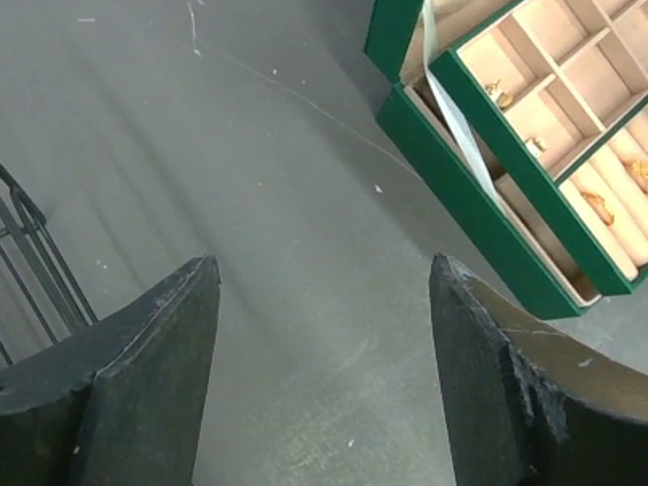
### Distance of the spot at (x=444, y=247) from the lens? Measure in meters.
approx. 0.419 m

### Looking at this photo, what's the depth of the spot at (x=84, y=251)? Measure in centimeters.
approx. 39.0 cm

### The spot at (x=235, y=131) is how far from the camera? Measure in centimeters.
approx. 41.4 cm

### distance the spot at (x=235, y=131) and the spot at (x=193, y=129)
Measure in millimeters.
approx. 28 mm

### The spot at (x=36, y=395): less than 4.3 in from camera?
yes

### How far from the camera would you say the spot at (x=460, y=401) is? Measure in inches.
approx. 4.6 in

